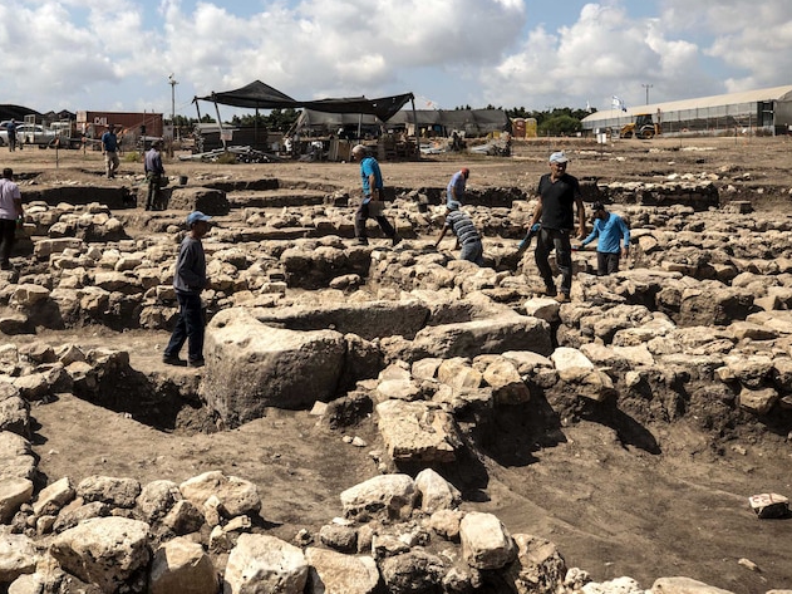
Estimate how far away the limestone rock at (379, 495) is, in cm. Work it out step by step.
Opposite edges: (339, 499), (418, 495)
Actual size ≈ 37.0 cm
Size in pixels = √((418 − 339)² + (499 − 495)²) = 79 px
Focal length ≈ 730 px
Depth = focal length × actual size / size in pixels = 730 × 37.0 / 79 = 341.9 cm
